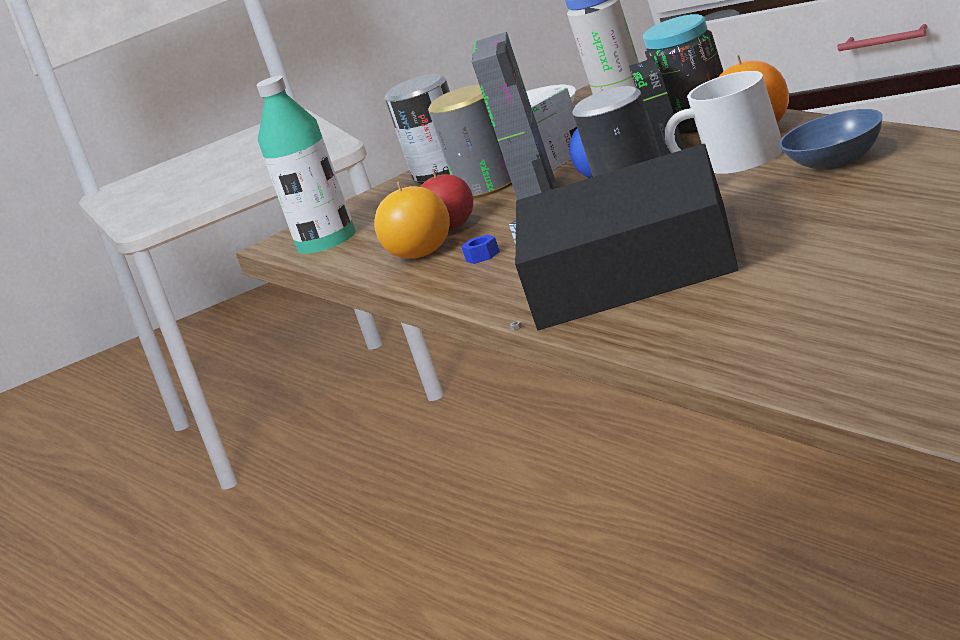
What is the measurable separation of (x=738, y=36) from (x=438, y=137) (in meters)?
1.141

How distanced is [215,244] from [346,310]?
419 millimetres

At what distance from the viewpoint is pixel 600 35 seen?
3229 mm

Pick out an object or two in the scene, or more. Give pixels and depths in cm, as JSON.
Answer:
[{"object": "mug", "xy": [732, 122], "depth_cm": 288.8}, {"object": "can", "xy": [418, 124], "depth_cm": 320.7}]

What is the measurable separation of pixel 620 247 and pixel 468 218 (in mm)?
467

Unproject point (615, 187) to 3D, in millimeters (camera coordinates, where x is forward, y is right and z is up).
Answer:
(2748, 133, 130)

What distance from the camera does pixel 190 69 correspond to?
18.178 ft

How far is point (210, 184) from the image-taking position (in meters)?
4.665

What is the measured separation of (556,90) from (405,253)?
11.90 inches

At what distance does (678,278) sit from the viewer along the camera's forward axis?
2626 mm

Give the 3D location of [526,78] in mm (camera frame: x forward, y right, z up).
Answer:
(5760, 95, 496)

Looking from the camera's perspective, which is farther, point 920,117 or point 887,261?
point 920,117

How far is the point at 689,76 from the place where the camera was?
10.043ft

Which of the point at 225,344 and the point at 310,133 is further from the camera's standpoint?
the point at 225,344

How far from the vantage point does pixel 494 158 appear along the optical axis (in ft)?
10.186

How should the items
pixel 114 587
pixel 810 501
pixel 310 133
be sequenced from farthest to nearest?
pixel 114 587
pixel 810 501
pixel 310 133

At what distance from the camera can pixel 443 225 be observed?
9.707 feet

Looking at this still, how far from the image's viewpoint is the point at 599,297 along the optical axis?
2.634 m
